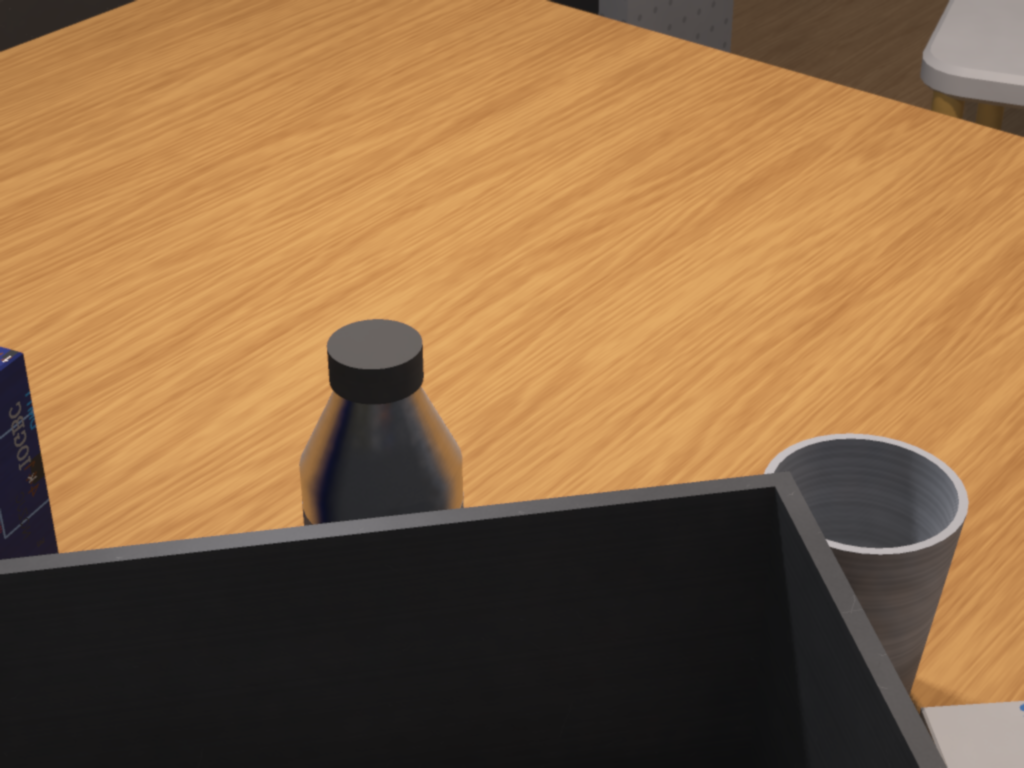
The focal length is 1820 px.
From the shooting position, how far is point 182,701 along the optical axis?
55.4 cm

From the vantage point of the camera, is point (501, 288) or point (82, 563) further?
point (501, 288)

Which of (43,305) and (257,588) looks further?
(43,305)

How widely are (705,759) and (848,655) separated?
0.12 meters

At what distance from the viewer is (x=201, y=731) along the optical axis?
562 mm

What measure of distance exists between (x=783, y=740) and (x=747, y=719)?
3.3 cm

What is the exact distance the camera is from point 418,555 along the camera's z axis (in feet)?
1.77

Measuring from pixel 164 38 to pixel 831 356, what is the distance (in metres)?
0.54

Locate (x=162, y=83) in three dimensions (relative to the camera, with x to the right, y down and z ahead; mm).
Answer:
(-212, -182, 1105)

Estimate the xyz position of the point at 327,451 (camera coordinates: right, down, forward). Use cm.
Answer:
(-5.8, 2.1, 57.6)

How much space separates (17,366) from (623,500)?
187 millimetres

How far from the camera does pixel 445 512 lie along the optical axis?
54.0cm

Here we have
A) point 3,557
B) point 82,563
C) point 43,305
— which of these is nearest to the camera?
point 82,563

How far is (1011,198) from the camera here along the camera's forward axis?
3.188 feet

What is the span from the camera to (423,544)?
1.766 ft

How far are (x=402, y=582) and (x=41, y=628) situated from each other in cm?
10.6

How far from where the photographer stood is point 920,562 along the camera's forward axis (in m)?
0.58

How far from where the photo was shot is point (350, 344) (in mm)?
570

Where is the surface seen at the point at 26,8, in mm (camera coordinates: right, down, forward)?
(-307, -237, 1151)

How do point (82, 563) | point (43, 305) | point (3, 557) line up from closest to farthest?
point (82, 563)
point (3, 557)
point (43, 305)

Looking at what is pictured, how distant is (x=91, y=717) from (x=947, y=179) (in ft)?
2.00

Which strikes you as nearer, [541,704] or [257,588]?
[257,588]

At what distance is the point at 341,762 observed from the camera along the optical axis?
1.900 feet
